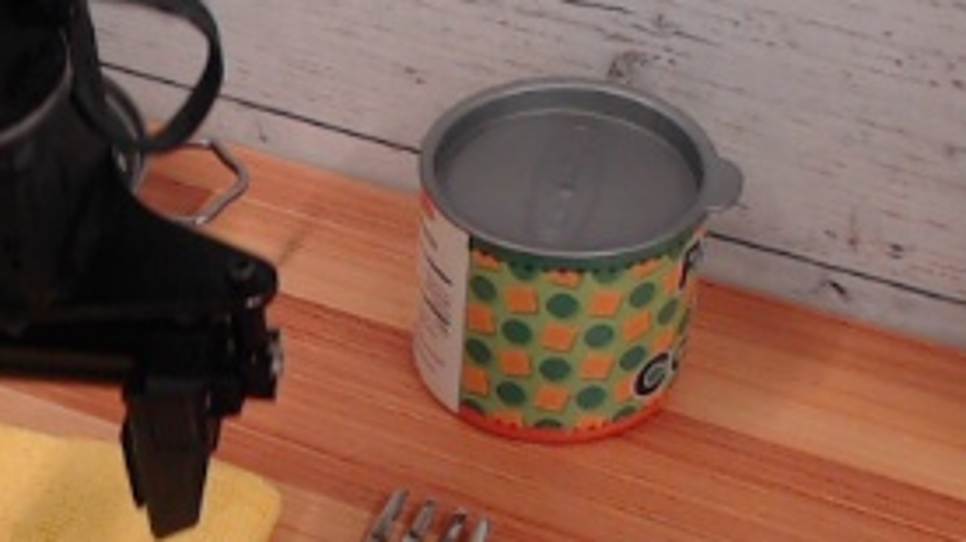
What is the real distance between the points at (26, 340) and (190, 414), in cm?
3.6
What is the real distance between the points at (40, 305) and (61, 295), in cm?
0.4
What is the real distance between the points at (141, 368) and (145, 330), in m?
0.010
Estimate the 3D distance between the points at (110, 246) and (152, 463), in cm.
4.4
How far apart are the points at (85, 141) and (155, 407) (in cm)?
5.0
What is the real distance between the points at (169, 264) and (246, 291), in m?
0.016
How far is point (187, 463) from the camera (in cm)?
40.6
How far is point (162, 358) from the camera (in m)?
0.392
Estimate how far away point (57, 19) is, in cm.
33.9
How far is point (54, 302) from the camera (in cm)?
38.3
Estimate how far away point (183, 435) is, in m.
0.399
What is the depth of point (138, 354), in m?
0.398
